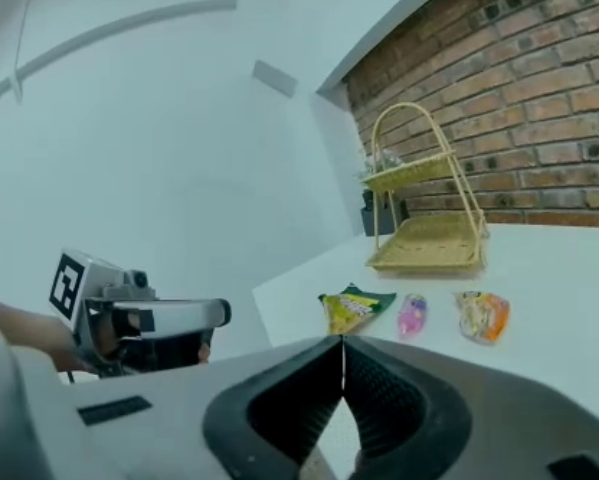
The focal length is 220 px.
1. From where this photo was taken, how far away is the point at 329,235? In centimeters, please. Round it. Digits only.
103
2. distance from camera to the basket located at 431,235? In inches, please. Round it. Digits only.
19
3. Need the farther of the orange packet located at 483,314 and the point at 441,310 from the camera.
point at 441,310
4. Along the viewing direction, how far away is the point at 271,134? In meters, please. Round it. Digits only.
0.95
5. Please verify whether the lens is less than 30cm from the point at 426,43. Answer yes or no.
No
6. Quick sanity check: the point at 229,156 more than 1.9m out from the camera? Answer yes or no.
No
